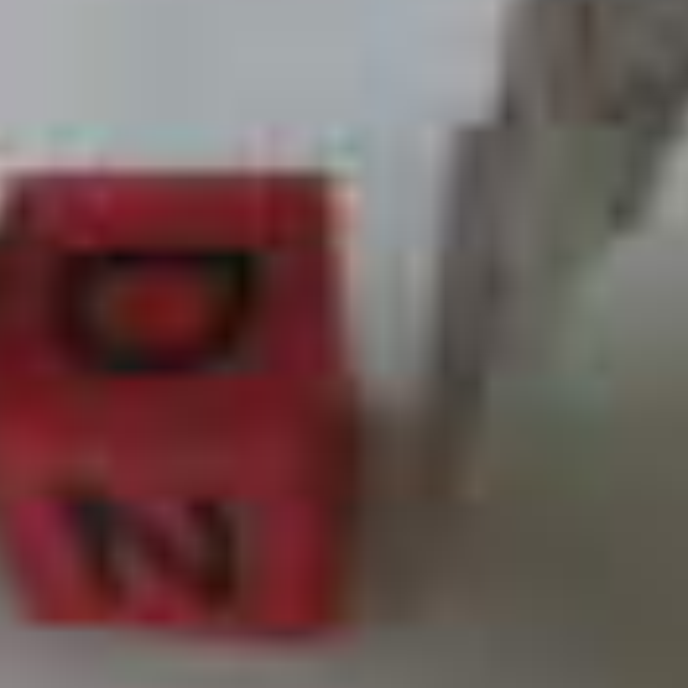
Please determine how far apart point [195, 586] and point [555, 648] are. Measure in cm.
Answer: About 4.0 cm.
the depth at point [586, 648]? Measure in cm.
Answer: About 17.8 cm.
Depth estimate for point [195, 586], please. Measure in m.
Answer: About 0.173 m.
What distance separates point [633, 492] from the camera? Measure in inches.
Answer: About 7.5 in.
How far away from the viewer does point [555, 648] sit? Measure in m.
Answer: About 0.178 m.
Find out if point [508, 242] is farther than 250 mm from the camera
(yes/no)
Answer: No.
